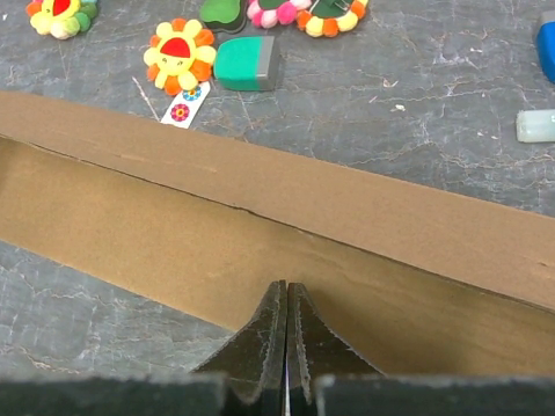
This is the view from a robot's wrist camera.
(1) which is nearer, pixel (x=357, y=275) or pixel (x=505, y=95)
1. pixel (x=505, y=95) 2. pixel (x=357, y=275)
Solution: 2. pixel (x=357, y=275)
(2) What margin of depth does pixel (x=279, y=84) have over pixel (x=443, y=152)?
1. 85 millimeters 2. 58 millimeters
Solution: 2. 58 millimeters
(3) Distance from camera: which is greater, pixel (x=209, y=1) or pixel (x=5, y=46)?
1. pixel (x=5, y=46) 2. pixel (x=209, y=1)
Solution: 1. pixel (x=5, y=46)
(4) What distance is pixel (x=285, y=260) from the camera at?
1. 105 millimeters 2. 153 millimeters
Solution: 2. 153 millimeters
